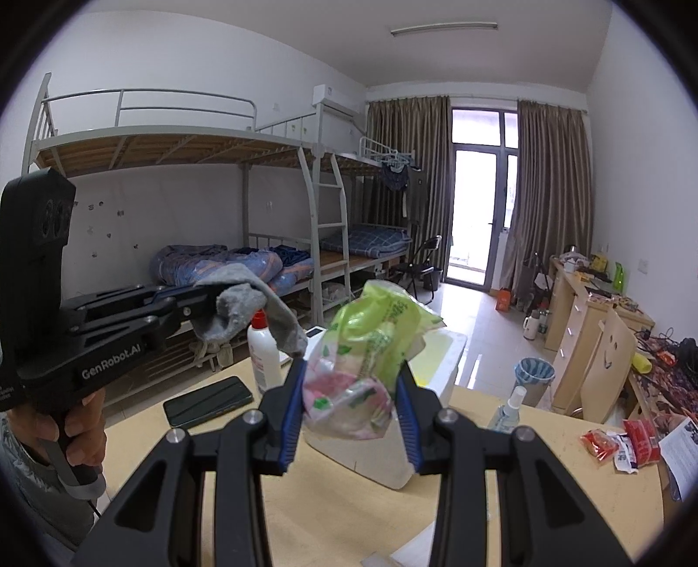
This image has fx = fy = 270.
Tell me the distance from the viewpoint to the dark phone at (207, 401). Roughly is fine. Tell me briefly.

Looks like 0.4 meters.

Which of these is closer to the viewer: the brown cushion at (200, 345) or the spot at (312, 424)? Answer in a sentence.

I can't answer that: there isn't a brown cushion in the photo.

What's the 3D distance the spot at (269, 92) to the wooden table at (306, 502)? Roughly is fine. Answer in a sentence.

It's about 3.3 meters.

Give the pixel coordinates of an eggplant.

I can't tell, because I don't see any eggplant.

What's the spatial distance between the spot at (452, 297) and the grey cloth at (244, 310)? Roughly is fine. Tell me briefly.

~3.3 meters

